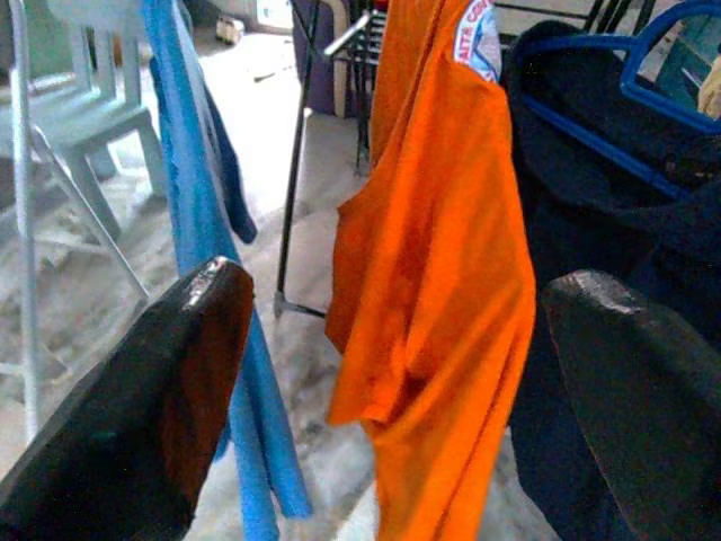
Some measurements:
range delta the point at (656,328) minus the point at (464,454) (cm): -23.2
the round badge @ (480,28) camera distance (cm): 26.8
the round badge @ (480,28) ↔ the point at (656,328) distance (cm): 24.9
